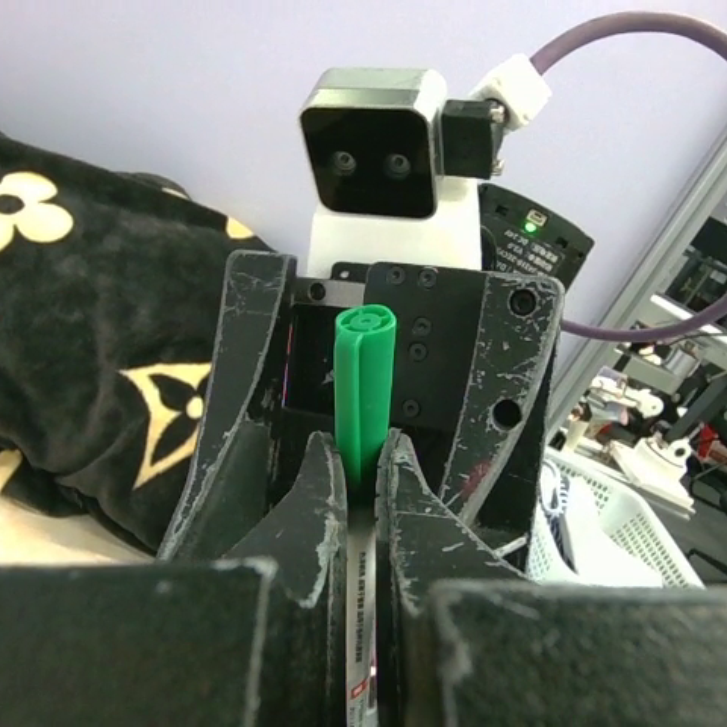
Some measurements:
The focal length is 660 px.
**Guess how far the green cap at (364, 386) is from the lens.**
13.2 centimeters.

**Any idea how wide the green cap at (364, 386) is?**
1.2 centimeters.

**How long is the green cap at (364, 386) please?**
4.2 centimeters.

